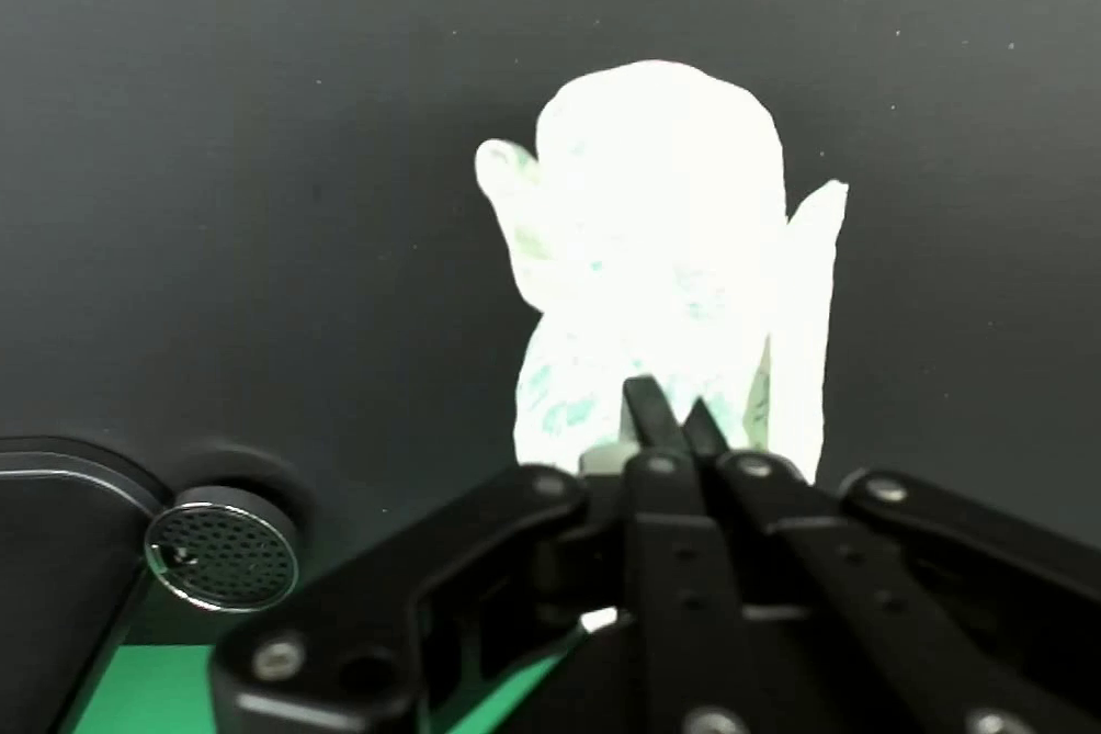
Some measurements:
The physical width of the round metal strainer seen at column 222, row 549 comes out to 3.7 inches.
The round metal strainer seen at column 222, row 549 appears at a camera distance of 19.0 inches.
